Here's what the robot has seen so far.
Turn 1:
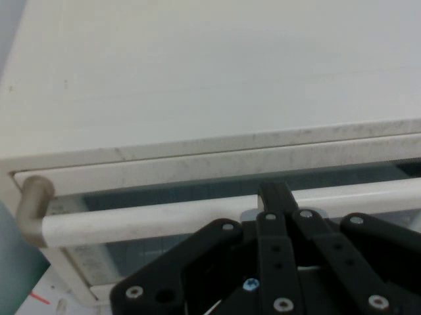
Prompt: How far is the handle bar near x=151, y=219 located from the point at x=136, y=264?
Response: about 0.190 m

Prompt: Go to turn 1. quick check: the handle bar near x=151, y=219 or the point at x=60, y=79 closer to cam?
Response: the handle bar near x=151, y=219

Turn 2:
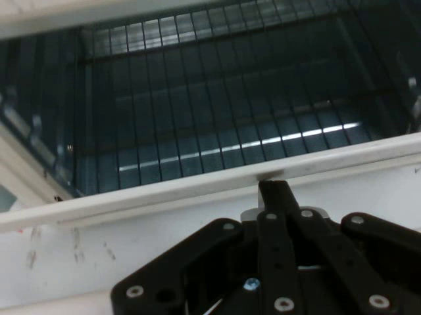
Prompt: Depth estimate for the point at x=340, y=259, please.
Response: about 0.110 m

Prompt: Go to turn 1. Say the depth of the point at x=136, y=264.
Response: about 0.431 m

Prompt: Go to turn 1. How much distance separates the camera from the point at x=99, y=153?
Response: about 0.279 m

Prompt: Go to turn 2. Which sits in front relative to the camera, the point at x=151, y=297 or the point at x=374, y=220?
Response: the point at x=151, y=297

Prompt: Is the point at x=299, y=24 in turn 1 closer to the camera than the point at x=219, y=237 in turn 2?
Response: no

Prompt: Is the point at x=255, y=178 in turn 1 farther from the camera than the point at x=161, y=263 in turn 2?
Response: yes

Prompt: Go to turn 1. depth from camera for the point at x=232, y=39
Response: about 0.349 m

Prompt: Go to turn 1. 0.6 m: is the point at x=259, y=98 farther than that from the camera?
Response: no

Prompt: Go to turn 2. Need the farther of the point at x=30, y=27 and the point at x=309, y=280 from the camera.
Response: the point at x=30, y=27

